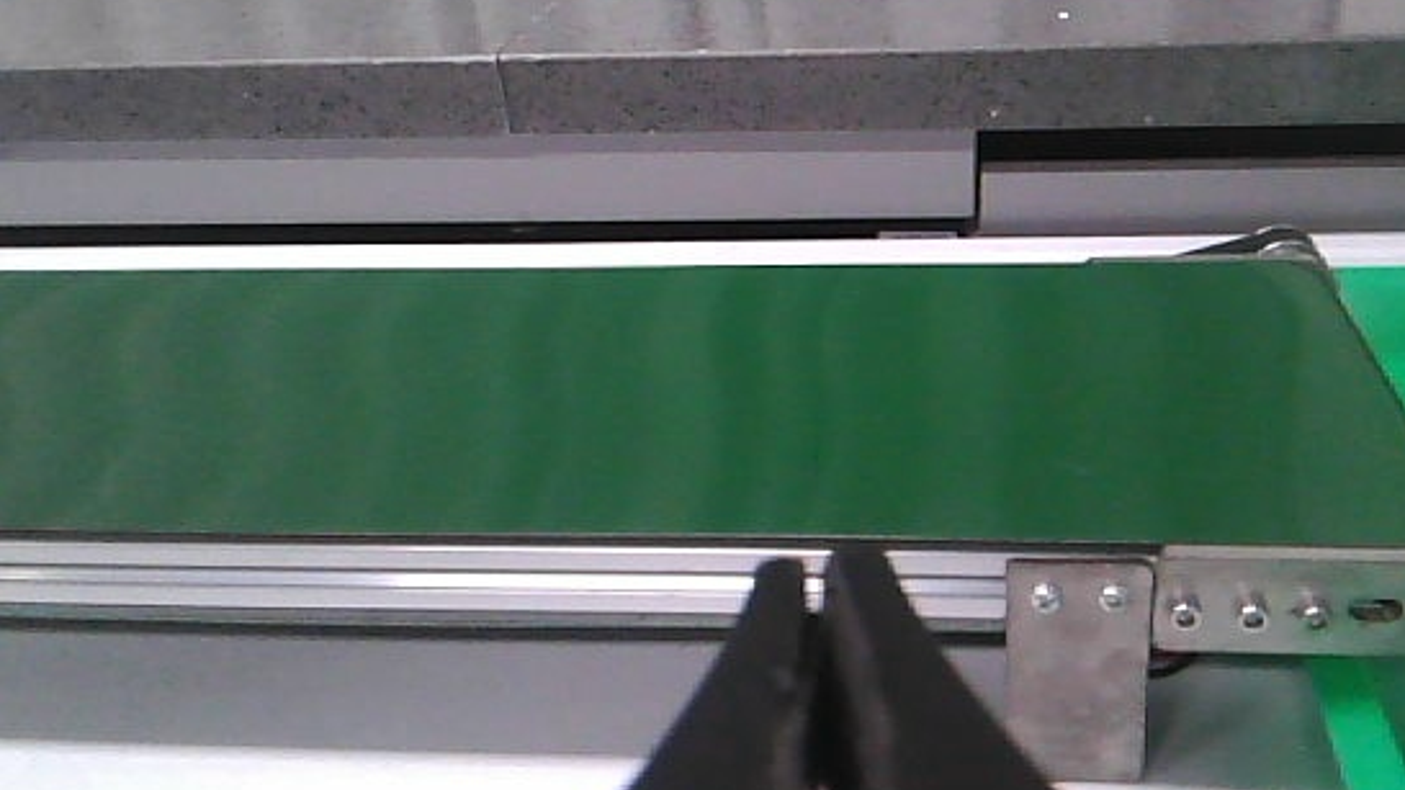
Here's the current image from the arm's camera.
1. how wide the metal bracket @ x=1079, y=613 is? Give it in centimetres. No need to be exact. Answer in JSON.
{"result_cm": 3}
